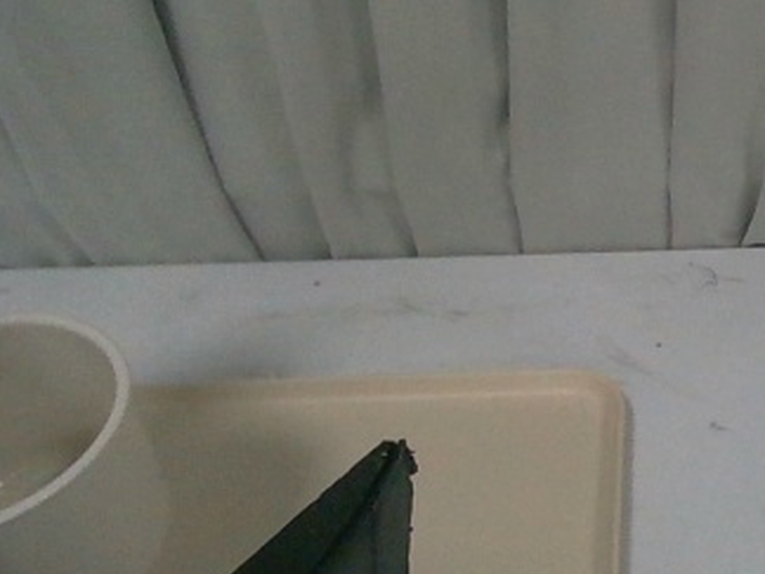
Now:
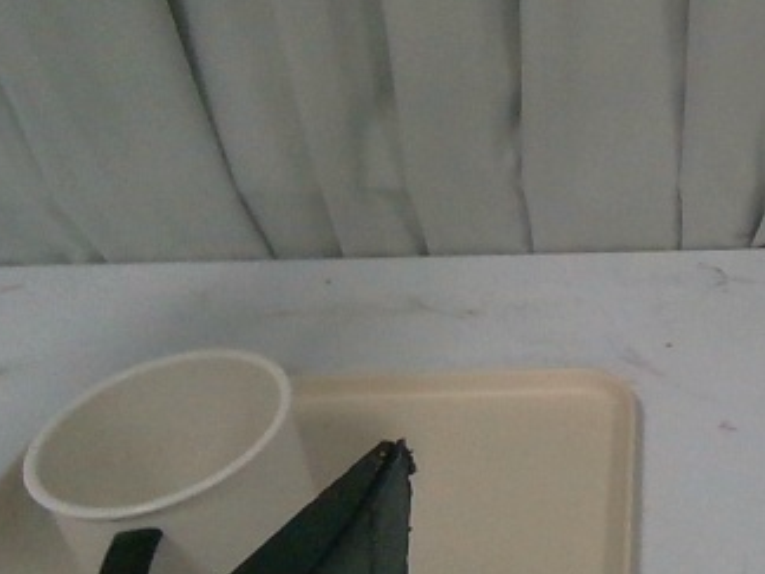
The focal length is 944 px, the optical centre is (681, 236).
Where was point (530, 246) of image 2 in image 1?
[519, 247]
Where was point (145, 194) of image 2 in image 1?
[132, 197]
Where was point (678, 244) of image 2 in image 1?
[668, 243]
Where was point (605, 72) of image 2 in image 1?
[593, 71]
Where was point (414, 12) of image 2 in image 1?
[401, 13]
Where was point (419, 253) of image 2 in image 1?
[407, 255]
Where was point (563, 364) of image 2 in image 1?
[552, 365]
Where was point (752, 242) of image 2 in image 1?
[742, 241]
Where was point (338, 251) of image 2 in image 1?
[327, 253]
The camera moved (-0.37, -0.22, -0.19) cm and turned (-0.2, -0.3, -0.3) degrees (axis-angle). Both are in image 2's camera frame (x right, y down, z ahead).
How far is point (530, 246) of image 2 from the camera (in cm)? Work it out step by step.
Match in image 1: (519, 247)
Lens distortion: small
With the camera's turn undone = (519, 247) rotated by (0.2, 0.3, 0.3) degrees = (524, 243)
Shift in x = 524 - 530 = -6 px, too small to triangulate
Depth: about 63.7 cm
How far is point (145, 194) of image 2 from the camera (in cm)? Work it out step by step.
Match in image 1: (132, 197)
Lens distortion: small
With the camera's turn undone = (132, 197) rotated by (0.2, 0.3, 0.3) degrees = (139, 191)
Shift in x = 139 - 145 = -6 px, too small to triangulate
Depth: about 60.0 cm
